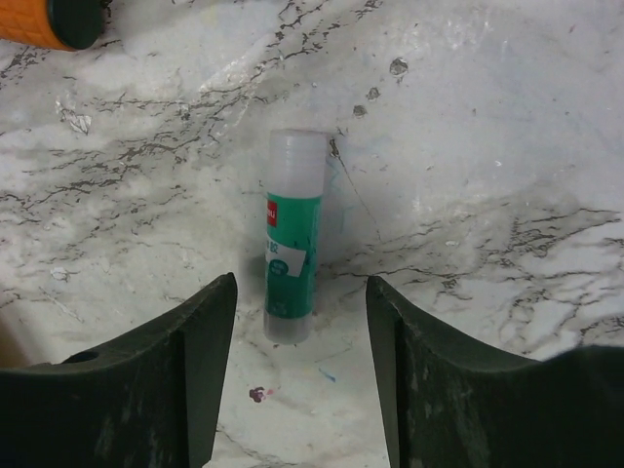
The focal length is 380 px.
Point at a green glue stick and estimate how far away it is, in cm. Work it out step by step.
Location: (295, 179)
Edges: (282, 343), (299, 130)
Span in pixels = sqrt((299 - 282)^2 + (343 - 130)^2) = 214 px
True span ≈ 8.4 cm
Distance from the camera = focal length * true span / span in pixels = 380 * 8.4 / 214 = 14.9 cm
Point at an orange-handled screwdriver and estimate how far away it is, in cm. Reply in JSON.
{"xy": [65, 24], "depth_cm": 11.5}
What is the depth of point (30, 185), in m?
0.155
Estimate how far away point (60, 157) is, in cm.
15.0
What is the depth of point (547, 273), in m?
0.154
